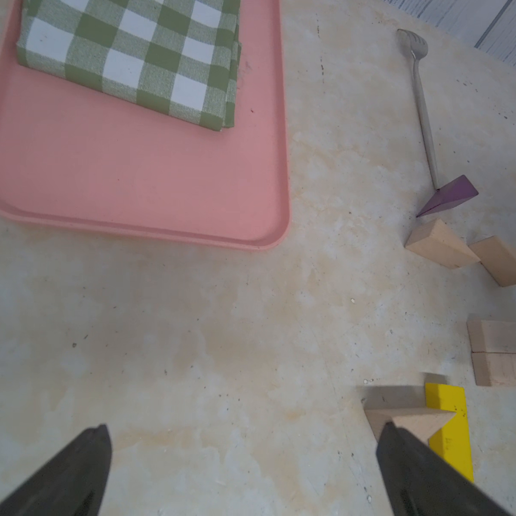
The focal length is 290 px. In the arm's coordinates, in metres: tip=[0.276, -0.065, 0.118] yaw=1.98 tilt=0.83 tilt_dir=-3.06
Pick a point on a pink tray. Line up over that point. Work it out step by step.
Pink tray: pixel (81, 160)
Going straight down, the gripper lands at: (179, 396)
Error right in the image ≈ -0.079 m
Error up in the image ≈ 0.150 m
Image right, in the arm's axes = (cos(yaw), sin(yaw)) = (cos(1.98), sin(1.98)) = (-0.398, 0.917)
Image up, in the arm's axes = (-sin(yaw), cos(yaw)) = (-0.917, -0.398)
Move = error right * image right + error up * image up = -0.079 * (-0.398, 0.917) + 0.150 * (-0.917, -0.398) = (-0.106, -0.132) m
New position = tip + move = (0.276, -0.065) + (-0.106, -0.132) = (0.170, -0.197) m
Distance to move = sqrt((-0.106)^2 + (-0.132)^2) = 0.169 m
Already lined up (within 0.02 m)? 0.169 >= 0.02, so no
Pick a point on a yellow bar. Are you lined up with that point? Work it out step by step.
Yellow bar: pixel (445, 396)
Going straight down, the gripper lands at: (179, 396)
Error right in the image ≈ 0.219 m
Error up in the image ≈ -0.007 m
Image right, in the arm's axes = (cos(yaw), sin(yaw)) = (cos(1.98), sin(1.98)) = (-0.398, 0.917)
Image up, in the arm's axes = (-sin(yaw), cos(yaw)) = (-0.917, -0.398)
Move = error right * image right + error up * image up = 0.219 * (-0.398, 0.917) + (-0.007) * (-0.917, -0.398) = (-0.081, 0.204) m
New position = tip + move = (0.276, -0.065) + (-0.081, 0.204) = (0.195, 0.139) m
Distance to move = sqrt((-0.081)^2 + 0.204^2) = 0.219 m
Lined up (within 0.02 m)? 0.219 >= 0.02, so no
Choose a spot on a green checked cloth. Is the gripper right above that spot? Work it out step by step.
Green checked cloth: pixel (155, 52)
Going straight down, the gripper lands at: (179, 396)
Error right in the image ≈ -0.035 m
Error up in the image ≈ 0.238 m
Image right, in the arm's axes = (cos(yaw), sin(yaw)) = (cos(1.98), sin(1.98)) = (-0.398, 0.917)
Image up, in the arm's axes = (-sin(yaw), cos(yaw)) = (-0.917, -0.398)
Move = error right * image right + error up * image up = -0.035 * (-0.398, 0.917) + 0.238 * (-0.917, -0.398) = (-0.204, -0.127) m
New position = tip + move = (0.276, -0.065) + (-0.204, -0.127) = (0.072, -0.192) m
Distance to move = sqrt((-0.204)^2 + (-0.127)^2) = 0.240 m
Lined up (within 0.02 m)? 0.240 >= 0.02, so no
